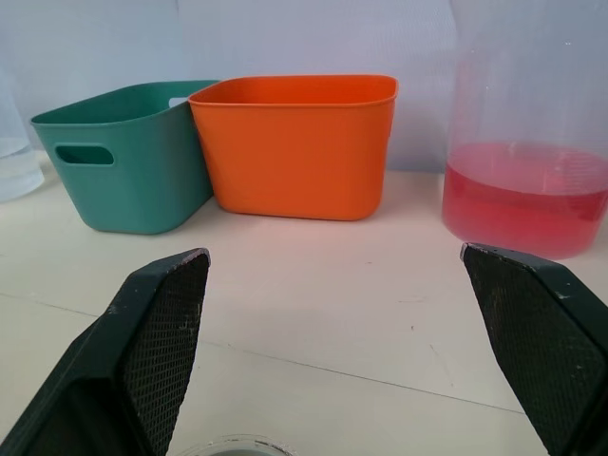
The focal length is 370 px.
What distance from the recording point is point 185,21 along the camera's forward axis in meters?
0.622

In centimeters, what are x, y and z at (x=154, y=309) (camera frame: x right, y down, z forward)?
(-2.7, 1.4, 6.6)

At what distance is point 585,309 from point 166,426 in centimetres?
7.9

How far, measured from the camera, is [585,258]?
1.166 feet

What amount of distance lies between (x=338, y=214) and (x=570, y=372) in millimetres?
387

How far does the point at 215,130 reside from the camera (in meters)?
0.422

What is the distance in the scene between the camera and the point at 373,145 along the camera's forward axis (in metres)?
0.405

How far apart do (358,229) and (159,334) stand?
38.1 centimetres

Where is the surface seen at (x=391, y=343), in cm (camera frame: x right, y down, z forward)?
(6.7, 8.7, 28.3)

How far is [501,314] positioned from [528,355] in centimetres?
1.2

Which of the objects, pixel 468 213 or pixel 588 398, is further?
pixel 468 213

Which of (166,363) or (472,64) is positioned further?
(472,64)

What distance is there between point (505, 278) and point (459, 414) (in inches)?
7.35

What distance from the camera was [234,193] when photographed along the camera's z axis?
466mm

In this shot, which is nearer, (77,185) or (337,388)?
(337,388)

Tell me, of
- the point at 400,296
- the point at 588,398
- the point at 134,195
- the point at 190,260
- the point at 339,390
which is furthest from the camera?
the point at 134,195

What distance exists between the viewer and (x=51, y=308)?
0.348 metres

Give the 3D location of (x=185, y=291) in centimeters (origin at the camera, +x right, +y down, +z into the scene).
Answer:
(-2.7, 1.4, 8.3)

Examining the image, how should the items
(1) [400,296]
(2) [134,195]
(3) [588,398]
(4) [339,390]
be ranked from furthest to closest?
(2) [134,195]
(1) [400,296]
(4) [339,390]
(3) [588,398]

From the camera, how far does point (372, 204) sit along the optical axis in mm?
448

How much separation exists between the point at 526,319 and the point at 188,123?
1.419 feet

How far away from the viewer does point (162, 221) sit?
449 mm

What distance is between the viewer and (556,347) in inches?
2.57
